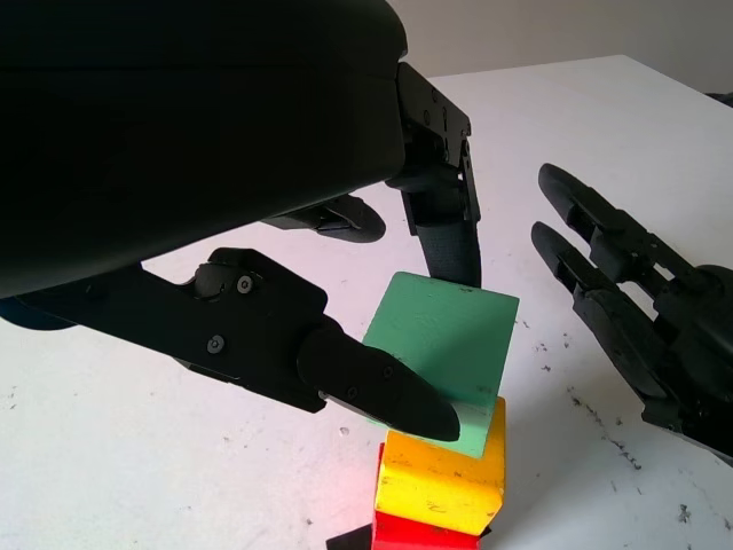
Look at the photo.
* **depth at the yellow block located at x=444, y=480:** 18 cm.
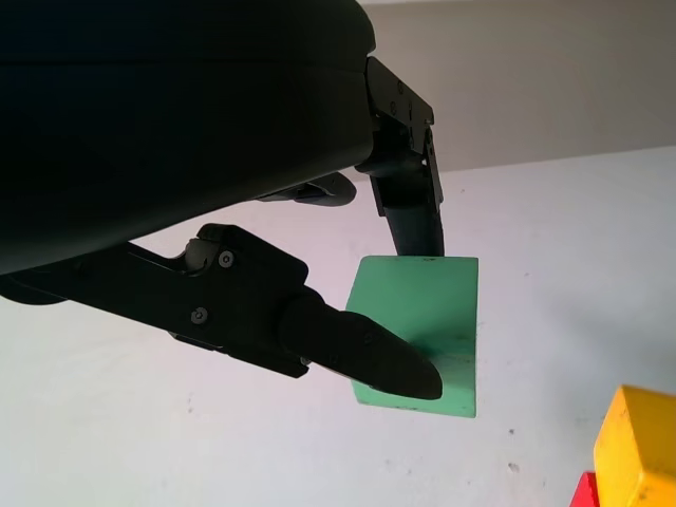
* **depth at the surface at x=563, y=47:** 54 cm.
